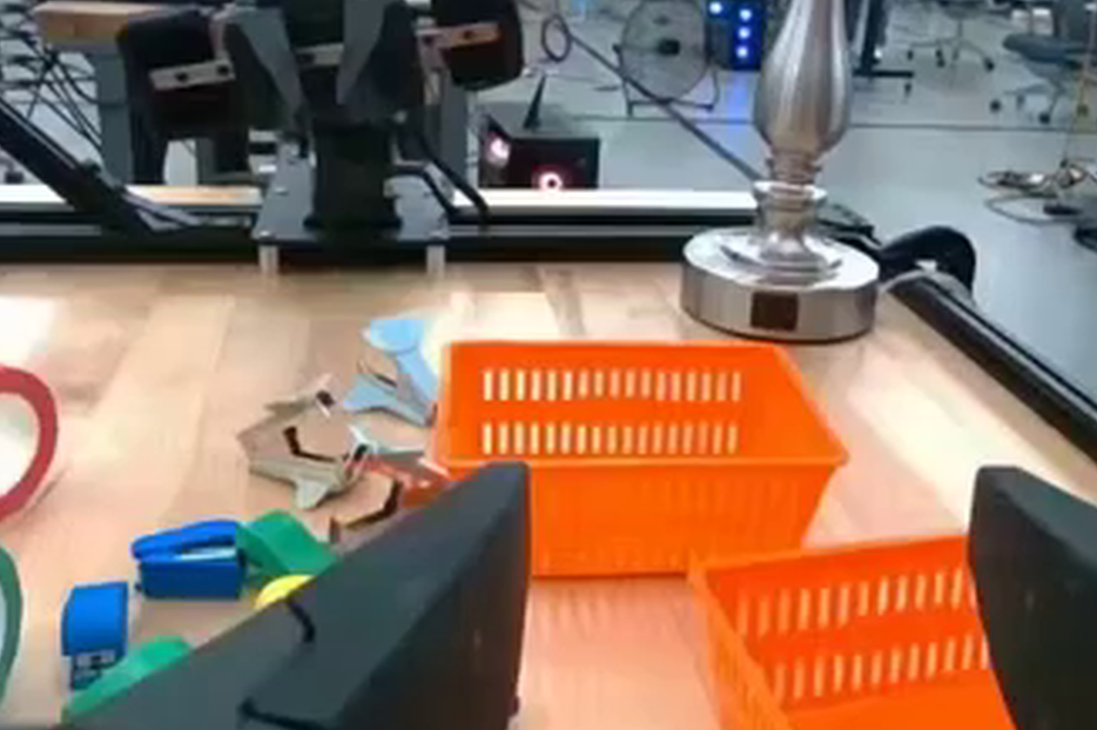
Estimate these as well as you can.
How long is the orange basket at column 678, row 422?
6.6 inches
